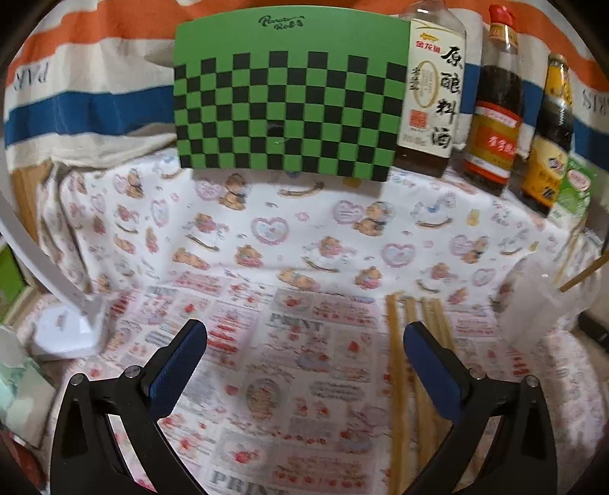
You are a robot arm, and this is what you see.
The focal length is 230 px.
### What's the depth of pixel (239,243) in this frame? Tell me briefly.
Somewhere near 237 millimetres.

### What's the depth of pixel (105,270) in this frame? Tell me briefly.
Somewhere near 278 millimetres.

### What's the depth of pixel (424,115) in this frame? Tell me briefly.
Somewhere near 167 millimetres.

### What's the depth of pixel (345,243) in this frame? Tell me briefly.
Somewhere near 226 millimetres.

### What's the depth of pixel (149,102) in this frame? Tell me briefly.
Somewhere near 180 millimetres.

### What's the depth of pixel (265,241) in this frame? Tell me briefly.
Somewhere near 231 millimetres.

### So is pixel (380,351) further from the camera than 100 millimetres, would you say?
yes

